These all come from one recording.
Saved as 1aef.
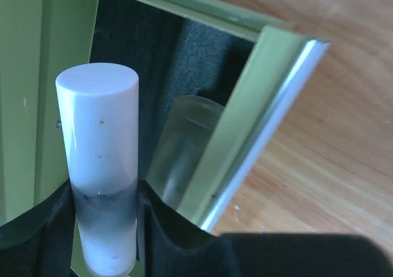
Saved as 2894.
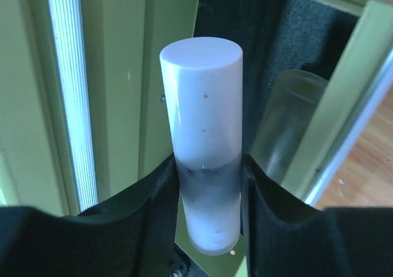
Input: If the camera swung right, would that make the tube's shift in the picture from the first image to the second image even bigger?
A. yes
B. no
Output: B
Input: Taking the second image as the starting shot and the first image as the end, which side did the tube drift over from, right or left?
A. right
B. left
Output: A
